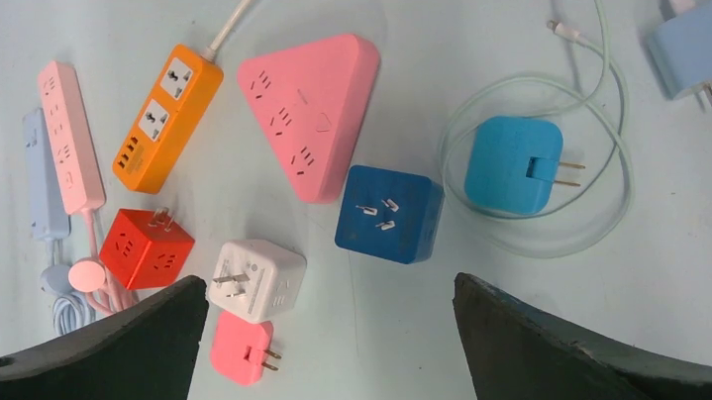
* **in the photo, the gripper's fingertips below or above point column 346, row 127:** below
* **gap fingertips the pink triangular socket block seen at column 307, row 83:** 240 millimeters
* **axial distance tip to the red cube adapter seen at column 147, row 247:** 162 millimeters
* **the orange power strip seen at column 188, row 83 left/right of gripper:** left
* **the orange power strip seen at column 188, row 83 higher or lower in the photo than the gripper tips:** higher
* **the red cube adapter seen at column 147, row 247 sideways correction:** left: 172 millimeters
